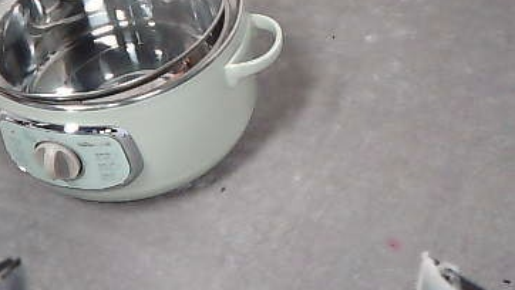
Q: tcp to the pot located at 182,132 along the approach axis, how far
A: 37.1 cm.
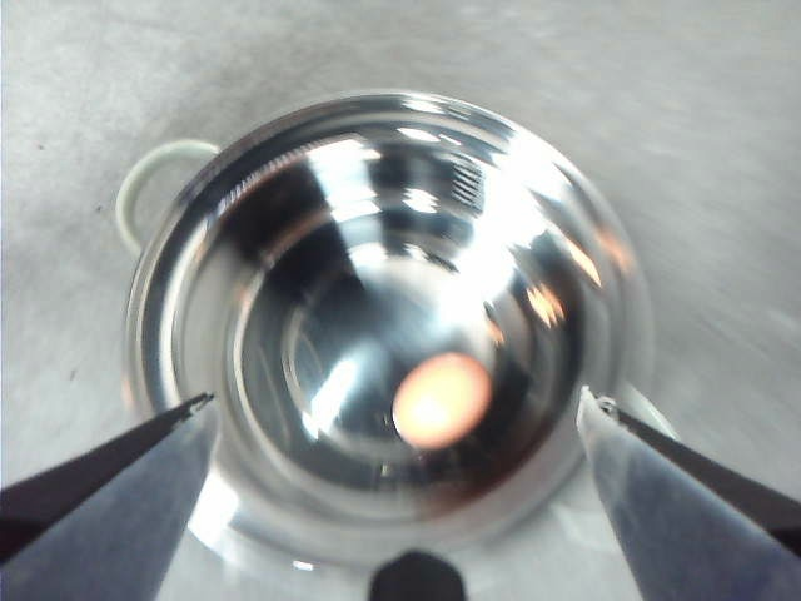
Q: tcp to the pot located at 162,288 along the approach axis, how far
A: 13.8 cm.
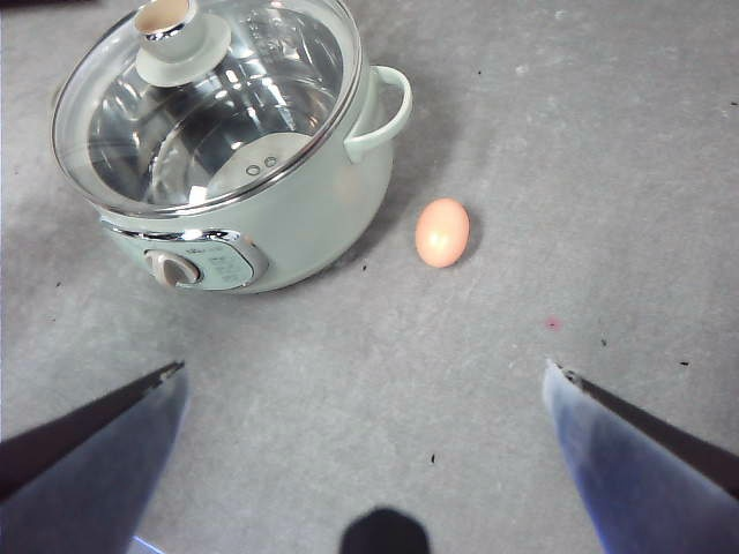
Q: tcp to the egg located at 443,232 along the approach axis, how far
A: 27.4 cm.
